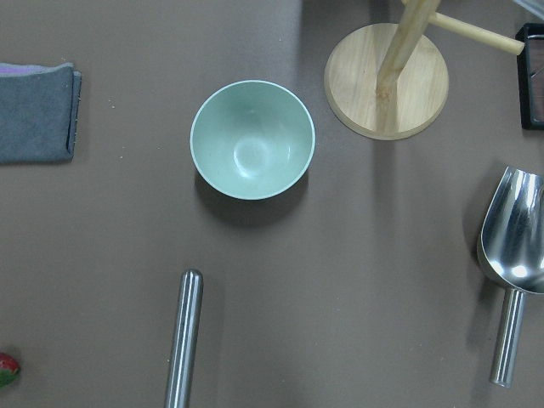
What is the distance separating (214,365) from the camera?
1.420ft

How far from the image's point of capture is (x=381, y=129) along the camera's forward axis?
467 mm

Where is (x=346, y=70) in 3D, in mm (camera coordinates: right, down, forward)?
(90, -161, 481)

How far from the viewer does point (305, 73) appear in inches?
19.46

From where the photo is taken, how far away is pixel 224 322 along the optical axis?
0.441 metres

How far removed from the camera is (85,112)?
0.495 meters

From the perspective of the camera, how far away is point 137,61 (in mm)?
506

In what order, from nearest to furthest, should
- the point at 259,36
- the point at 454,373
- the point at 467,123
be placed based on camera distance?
the point at 454,373 → the point at 467,123 → the point at 259,36

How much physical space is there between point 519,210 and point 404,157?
0.137 meters

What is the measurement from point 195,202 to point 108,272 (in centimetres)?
12.8

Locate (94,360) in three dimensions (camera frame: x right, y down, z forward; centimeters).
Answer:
(-19.9, 17.7, 43.8)

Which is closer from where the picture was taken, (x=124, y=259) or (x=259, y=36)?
(x=124, y=259)

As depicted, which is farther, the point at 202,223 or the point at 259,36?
the point at 259,36

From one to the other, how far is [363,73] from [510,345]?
0.335 m

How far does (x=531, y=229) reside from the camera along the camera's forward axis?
425mm

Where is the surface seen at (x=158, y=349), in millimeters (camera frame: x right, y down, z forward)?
(-128, 164, 438)

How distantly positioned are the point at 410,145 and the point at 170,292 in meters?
0.330

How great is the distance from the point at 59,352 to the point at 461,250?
18.44 inches

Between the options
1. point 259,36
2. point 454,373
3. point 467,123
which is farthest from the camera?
point 259,36

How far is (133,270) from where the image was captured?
1.495ft

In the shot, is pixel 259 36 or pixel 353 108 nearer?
pixel 353 108

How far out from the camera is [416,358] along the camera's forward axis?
426mm

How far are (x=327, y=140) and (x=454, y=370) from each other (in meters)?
0.291
